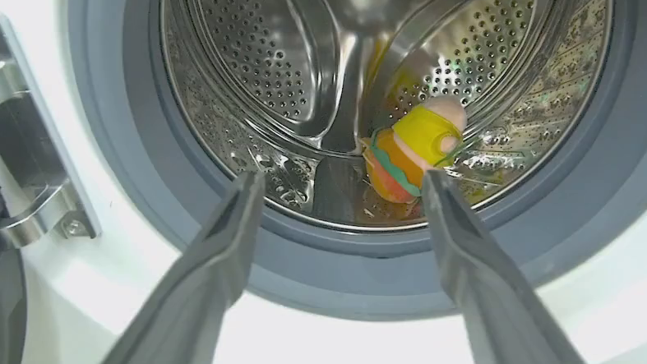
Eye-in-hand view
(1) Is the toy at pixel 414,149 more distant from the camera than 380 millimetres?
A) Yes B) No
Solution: A)
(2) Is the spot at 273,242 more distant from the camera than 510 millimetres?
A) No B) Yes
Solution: A)
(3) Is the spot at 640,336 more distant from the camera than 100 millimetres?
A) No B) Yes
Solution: B)
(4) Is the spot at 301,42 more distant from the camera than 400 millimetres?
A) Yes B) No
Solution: A)
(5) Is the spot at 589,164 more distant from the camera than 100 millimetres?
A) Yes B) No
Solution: A)
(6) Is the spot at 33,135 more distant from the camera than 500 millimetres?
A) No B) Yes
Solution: A)
